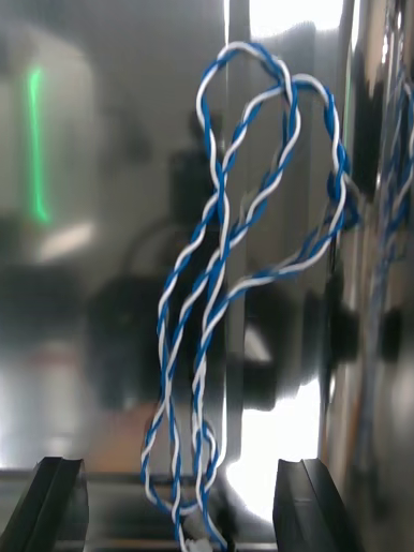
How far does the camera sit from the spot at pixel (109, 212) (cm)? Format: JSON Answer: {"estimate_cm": 11.3}
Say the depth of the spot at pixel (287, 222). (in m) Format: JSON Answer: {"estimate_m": 0.113}
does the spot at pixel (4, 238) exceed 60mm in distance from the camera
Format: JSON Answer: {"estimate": true}
